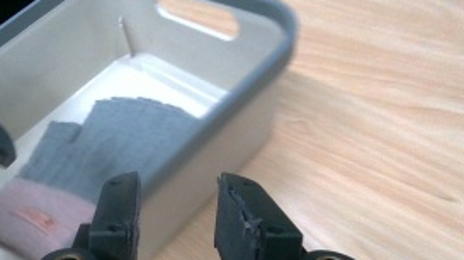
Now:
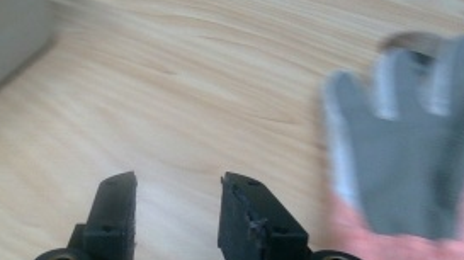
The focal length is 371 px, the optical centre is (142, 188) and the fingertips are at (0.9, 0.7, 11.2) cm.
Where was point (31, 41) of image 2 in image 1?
[256, 140]
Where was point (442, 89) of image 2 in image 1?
out of view
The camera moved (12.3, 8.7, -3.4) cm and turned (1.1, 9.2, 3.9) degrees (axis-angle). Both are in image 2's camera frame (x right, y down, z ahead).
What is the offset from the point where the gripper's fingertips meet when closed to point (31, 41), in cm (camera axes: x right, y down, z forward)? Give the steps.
Match in image 1: (256, 140)
Lens distortion: small
Corrected for the turn = (256, 140) rotated by (-1.1, -9.2, -3.9) degrees = (190, 143)
Disparity in x = 190 - 31 = 159 px
Pixels from centre = 190 - 142 = 48 px
Depth = (focal length * move right - pixels from centre * move ahead) / disparity = (371 * 12.3 - 48 * (-3.4)) / 159 = (4563.3 - (-163.2)) / 159 = 4726.5 / 159 = 29.7 cm
Right of the camera = (x - centre x) * depth / focal length = (31 - 142) * 29.7 / 371 = -8.9 cm
Down from the camera = (y - centre y) * depth / focal length = (41 - 188) * 29.7 / 371 = -11.8 cm
From the fingertips = (right, down, depth) - fingertips = (-8.9, -11.8, 29.7) - (0.9, 0.7, 11.2) = (-9.8, -12.5, 18.5) cm
Between the fingers? no
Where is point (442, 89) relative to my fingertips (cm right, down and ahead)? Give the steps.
Match in image 1: out of view, so can't triangulate
Depth by eye ≈ 20.5 cm
Right of the camera ≈ 16.8 cm
Down from the camera ≈ -5.5 cm
From the fingertips = (right, down, depth) - fingertips = (16.8, -5.5, 20.5) - (0.9, 0.7, 11.2) = (15.9, -6.2, 9.3) cm
Between the fingers? no
